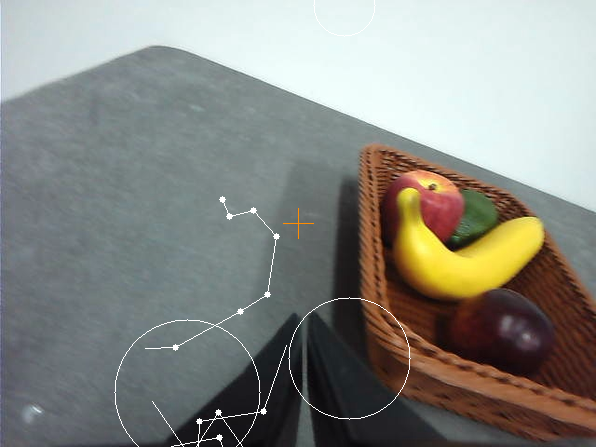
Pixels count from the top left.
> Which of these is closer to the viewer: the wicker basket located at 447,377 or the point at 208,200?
The wicker basket located at 447,377.
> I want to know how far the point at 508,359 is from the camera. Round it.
27cm.
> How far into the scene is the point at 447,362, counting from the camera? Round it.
22cm.
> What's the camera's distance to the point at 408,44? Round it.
63cm.
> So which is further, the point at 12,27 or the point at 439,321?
The point at 12,27.
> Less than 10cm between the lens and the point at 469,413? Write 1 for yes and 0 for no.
0
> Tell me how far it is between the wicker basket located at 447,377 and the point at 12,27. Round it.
80cm.
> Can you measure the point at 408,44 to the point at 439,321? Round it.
47cm.
